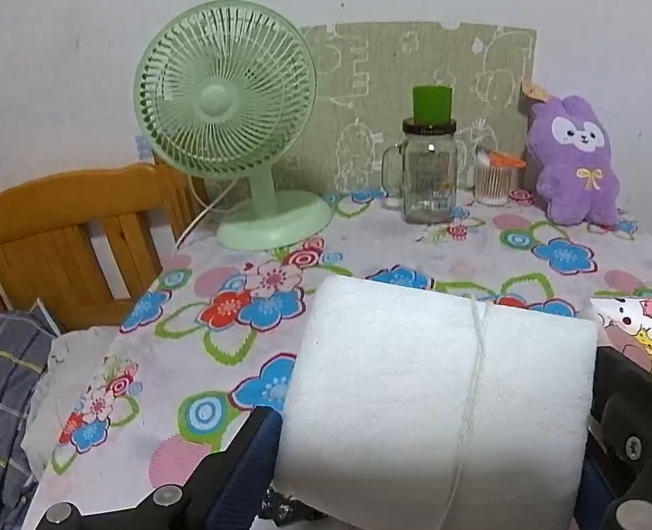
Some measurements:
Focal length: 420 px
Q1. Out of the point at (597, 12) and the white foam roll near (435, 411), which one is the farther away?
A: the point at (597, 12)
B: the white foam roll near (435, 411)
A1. A

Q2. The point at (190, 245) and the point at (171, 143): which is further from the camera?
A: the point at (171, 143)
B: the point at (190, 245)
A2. B

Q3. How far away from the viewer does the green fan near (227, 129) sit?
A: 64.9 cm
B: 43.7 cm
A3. B

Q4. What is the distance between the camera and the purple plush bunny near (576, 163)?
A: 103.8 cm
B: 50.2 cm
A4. B

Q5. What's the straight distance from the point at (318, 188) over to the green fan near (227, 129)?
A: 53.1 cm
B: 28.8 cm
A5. B

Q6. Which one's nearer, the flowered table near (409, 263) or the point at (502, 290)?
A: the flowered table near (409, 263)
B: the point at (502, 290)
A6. B

